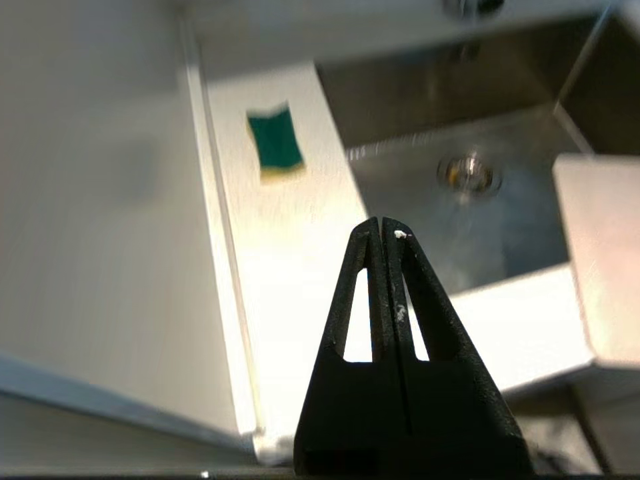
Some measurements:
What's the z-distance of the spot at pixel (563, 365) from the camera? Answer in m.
0.403 m.
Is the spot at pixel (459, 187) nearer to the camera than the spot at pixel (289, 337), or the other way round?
The spot at pixel (289, 337).
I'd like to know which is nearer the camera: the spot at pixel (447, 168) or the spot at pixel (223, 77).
The spot at pixel (223, 77).
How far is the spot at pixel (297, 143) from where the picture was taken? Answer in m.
0.547 m.
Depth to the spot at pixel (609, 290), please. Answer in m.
0.420 m.
